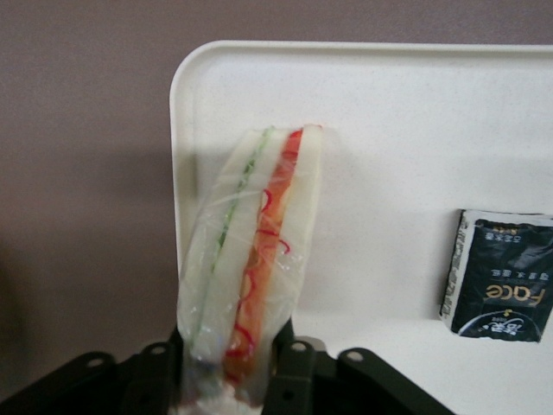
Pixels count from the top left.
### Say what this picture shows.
A black gripper is at a wrapped sandwich over a white tray, with a small dark packet to the right.

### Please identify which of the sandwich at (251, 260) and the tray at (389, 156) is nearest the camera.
the sandwich

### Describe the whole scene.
A white tray with a raised rim and rounded corner sits on a brownish-grey surface. A sandwich in clear wrapping, with green and orange-red layers, is between the black fingers of a gripper at the bottom. To the right, a black and white packet with upside-down lettering lies on the tray.

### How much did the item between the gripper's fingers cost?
Can't tell from the photo.

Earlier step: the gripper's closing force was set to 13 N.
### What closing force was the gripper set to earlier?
It was set to 13 N.

